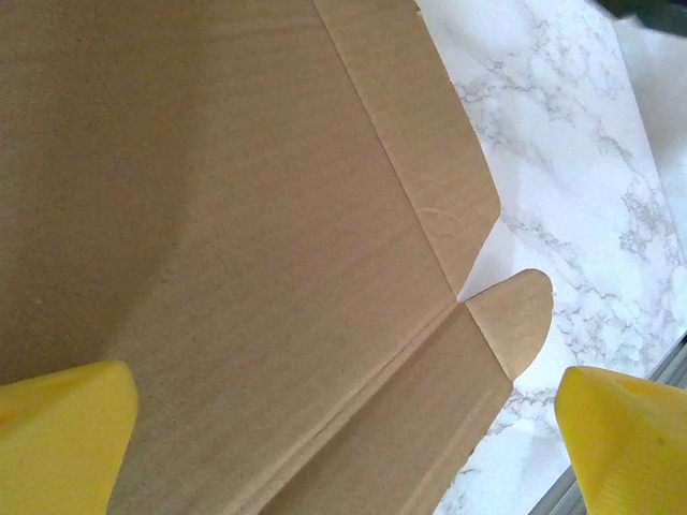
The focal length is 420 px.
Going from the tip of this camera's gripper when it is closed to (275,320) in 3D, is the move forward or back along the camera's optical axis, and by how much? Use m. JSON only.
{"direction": "forward", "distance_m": 0.038}

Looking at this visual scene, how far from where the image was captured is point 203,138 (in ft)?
0.428

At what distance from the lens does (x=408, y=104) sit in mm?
200

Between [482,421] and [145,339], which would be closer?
[145,339]

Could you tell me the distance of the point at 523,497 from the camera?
194 mm

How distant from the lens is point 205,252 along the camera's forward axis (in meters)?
0.124

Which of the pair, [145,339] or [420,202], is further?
[420,202]

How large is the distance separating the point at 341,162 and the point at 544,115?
0.687 ft

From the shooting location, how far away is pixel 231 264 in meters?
0.128

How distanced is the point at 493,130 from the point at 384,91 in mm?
91

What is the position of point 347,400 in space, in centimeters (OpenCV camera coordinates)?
(0.2, 5.0, 14.4)

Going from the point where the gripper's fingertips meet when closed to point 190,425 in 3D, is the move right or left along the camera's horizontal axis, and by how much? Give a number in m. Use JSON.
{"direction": "left", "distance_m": 0.041}

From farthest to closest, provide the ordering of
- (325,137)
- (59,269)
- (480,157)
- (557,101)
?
(557,101)
(480,157)
(325,137)
(59,269)

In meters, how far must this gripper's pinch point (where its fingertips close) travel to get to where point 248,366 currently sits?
0.041

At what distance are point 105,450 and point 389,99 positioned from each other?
0.555 feet

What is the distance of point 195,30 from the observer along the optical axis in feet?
0.448

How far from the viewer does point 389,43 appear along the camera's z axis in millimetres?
201

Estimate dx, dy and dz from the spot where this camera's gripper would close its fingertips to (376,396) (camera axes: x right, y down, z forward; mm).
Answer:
(11, 21, 57)

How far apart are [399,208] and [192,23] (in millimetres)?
103

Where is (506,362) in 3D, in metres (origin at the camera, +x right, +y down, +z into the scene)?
(0.080, 0.052, 0.203)

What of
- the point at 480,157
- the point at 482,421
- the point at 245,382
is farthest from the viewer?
the point at 480,157

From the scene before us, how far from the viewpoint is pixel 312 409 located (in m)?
0.135

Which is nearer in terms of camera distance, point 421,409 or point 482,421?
point 421,409

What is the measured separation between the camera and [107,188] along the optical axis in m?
0.110

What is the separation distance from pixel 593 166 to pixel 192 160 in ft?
1.087

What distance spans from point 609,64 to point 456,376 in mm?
423

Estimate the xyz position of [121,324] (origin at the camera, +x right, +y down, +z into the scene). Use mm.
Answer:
(-56, 17, 106)
